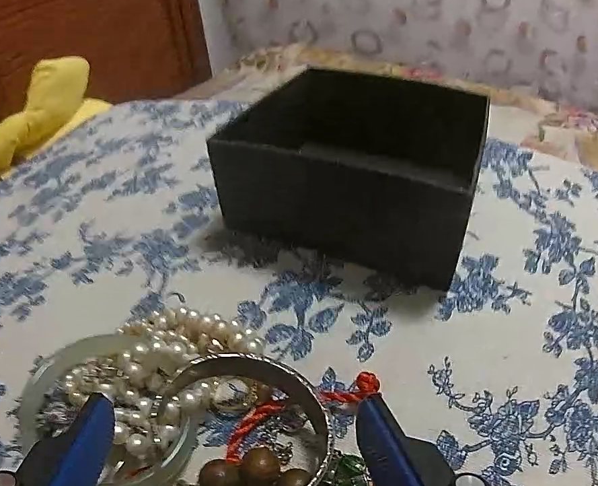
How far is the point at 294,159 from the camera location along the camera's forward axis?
181mm

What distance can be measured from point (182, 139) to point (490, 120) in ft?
3.19

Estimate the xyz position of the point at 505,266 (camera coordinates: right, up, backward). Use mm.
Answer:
(110, -9, -201)

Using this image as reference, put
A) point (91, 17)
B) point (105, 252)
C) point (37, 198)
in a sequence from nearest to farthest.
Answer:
point (105, 252)
point (37, 198)
point (91, 17)

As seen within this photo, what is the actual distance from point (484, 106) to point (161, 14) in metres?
1.20

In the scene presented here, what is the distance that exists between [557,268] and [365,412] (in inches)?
6.48

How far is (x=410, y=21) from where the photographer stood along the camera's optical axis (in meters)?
1.77

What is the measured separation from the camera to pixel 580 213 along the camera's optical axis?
0.24m

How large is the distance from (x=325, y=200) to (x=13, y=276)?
19.9 cm

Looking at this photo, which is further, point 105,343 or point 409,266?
point 409,266

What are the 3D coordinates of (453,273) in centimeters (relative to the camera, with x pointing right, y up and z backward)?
(7.0, -1.2, -17.9)

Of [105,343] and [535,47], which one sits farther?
[535,47]

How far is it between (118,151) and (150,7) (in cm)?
100.3

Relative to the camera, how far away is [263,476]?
11.6cm

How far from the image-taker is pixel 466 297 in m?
0.19

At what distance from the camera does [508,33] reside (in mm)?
1601

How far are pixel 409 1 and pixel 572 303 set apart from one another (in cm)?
197.6

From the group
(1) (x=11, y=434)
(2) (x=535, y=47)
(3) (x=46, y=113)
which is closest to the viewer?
(1) (x=11, y=434)

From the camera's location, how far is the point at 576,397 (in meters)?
0.14

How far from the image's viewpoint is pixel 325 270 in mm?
205

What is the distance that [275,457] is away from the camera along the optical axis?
0.400ft

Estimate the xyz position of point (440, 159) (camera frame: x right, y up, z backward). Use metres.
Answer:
(0.097, 0.058, -0.267)

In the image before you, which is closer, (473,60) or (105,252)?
(105,252)
